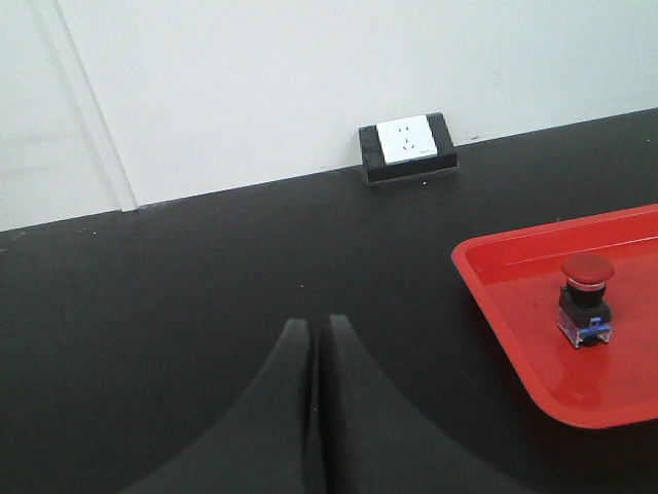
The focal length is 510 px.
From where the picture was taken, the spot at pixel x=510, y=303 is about 511 mm away.
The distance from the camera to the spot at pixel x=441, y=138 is 839 mm.
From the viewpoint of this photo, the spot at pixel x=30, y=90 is 828 mm away.
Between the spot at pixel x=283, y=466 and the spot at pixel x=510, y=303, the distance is 492 mm.
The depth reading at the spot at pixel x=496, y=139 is 897 mm.
